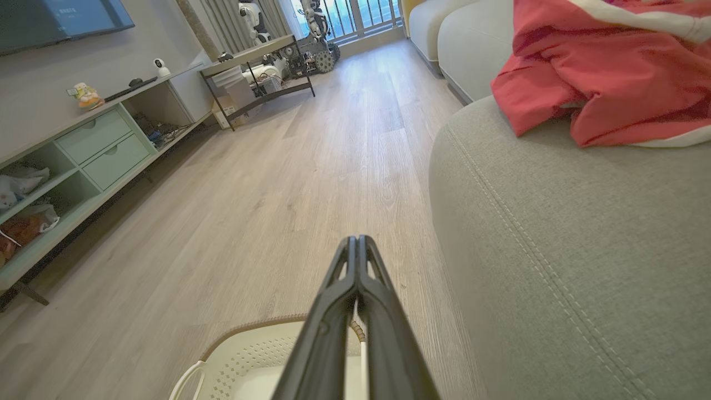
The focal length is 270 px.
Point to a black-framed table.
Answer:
[256,53]

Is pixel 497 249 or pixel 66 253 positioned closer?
pixel 497 249

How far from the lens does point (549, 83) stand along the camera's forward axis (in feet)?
0.941

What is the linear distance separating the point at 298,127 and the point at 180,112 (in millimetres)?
940

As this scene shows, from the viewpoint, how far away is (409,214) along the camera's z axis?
0.833 meters

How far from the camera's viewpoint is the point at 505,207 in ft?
0.905

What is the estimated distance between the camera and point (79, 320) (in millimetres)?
921

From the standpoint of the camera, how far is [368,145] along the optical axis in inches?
50.80

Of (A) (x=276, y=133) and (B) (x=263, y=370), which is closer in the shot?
(B) (x=263, y=370)

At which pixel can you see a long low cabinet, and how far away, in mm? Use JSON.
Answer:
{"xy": [66, 194], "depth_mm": 1360}

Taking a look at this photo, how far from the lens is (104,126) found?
4.582 feet

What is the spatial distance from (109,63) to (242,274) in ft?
6.890

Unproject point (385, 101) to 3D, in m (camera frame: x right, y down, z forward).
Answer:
(0.186, -0.604, 1.698)

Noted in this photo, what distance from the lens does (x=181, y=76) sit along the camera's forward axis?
1.982 meters

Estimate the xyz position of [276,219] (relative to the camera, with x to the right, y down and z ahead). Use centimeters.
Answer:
(-28.5, 7.0, 102.1)

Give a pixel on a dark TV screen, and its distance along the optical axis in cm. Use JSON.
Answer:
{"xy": [56, 20], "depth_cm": 154.2}

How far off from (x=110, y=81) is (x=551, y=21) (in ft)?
8.413

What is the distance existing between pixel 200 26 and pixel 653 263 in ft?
10.616

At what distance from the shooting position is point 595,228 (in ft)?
0.710

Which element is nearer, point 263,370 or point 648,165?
point 648,165
